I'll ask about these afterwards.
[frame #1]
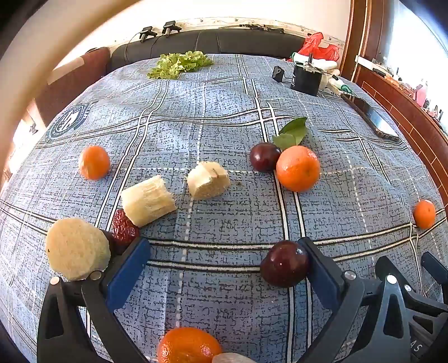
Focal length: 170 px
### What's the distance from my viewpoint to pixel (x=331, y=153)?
5.8 inches

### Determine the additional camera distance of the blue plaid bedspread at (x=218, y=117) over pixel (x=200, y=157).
1.6 inches

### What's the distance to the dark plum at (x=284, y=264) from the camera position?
3.1 inches

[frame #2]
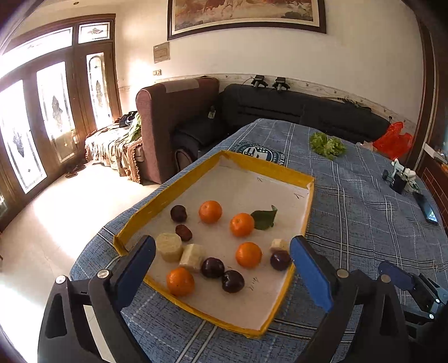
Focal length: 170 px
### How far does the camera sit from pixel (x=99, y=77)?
77.2 inches

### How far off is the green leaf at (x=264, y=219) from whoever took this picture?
10.5 inches

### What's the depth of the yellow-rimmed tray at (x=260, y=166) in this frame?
14.9 inches

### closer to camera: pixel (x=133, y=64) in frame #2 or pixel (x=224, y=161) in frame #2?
pixel (x=224, y=161) in frame #2

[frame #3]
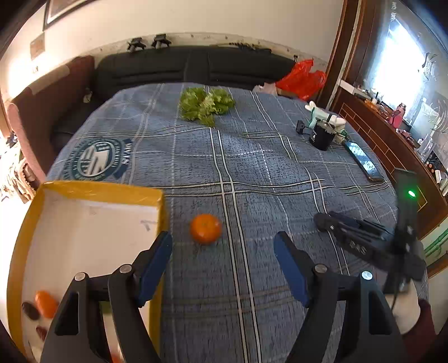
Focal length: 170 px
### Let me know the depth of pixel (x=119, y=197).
7.4 inches

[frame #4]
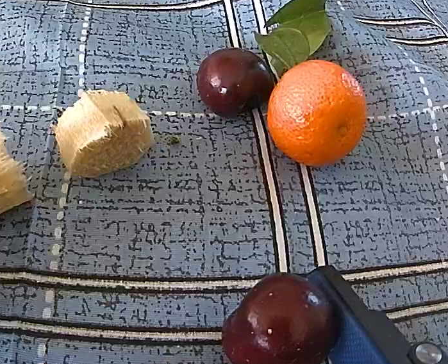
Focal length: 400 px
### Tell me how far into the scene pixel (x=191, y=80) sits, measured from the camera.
6.3 inches

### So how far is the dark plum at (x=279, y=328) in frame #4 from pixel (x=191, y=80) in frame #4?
4.2 inches

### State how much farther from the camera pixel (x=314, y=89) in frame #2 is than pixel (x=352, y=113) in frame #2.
8.2 inches

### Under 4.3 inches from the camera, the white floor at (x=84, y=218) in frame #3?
no

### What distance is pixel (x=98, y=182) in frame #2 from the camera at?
64.7 inches

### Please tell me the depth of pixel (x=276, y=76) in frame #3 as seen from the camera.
46.1 inches

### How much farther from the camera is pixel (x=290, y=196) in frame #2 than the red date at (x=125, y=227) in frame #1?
9.3 inches

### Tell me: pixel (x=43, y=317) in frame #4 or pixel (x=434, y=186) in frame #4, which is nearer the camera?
pixel (x=43, y=317) in frame #4

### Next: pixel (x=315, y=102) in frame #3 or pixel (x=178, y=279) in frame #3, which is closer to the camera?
pixel (x=178, y=279) in frame #3

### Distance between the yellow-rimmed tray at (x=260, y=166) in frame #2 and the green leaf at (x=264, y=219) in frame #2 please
5.8 inches

